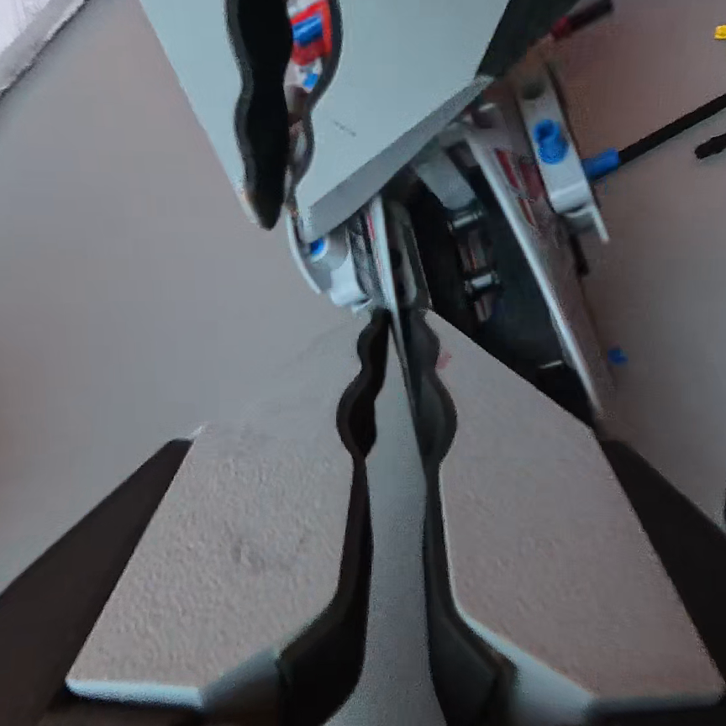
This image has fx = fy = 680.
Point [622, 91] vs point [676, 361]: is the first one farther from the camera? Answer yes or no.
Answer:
Yes
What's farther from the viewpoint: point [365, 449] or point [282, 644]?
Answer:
Point [365, 449]
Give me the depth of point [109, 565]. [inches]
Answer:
3.1 inches
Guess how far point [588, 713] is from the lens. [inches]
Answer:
2.4 inches
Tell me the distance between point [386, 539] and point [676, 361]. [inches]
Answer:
4.2 inches
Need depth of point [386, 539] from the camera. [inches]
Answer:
7.4 inches
